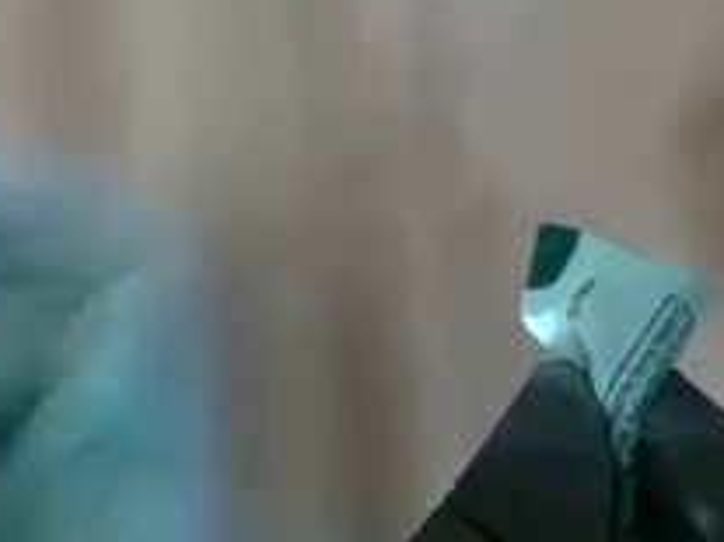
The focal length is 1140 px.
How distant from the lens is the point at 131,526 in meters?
0.200

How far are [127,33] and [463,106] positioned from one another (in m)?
0.061

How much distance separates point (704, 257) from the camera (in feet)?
0.636

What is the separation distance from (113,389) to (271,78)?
6.0cm

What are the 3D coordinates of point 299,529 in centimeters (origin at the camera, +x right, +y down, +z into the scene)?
(-1.0, 4.5, 20.3)

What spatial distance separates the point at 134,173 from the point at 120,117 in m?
0.010

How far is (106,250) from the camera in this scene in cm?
20.8

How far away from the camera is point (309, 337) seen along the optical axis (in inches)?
8.00

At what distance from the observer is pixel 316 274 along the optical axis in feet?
0.666

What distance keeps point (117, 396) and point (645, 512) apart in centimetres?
13.2

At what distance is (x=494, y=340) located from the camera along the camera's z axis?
199 millimetres

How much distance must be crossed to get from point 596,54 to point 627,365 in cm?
11.0

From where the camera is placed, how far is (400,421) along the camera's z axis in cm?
20.1

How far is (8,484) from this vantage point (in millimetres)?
197

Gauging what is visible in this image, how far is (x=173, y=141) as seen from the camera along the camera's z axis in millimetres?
207

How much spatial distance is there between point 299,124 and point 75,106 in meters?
0.040

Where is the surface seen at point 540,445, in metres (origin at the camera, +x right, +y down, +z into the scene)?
(0.014, 0.013, 0.087)

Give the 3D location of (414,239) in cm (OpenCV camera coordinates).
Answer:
(1.0, -0.6, 20.1)
